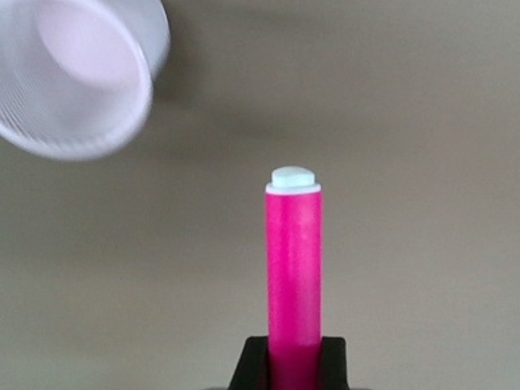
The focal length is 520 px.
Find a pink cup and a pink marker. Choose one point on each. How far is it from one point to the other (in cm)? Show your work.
Pink cup: at (59, 58), depth ≈ 33.6 cm
Pink marker: at (293, 272), depth ≈ 13.6 cm
Gap across the image ≈ 19.3 cm
Depth gap = 33.6 - 13.6 = 20.0 cm
Distance = sqrt(gap across the image^2 + depth gap^2) = sqrt(19.3^2 + 20.0^2) = 27.8 cm
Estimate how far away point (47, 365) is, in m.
0.483
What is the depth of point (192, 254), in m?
0.440
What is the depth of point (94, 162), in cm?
38.5
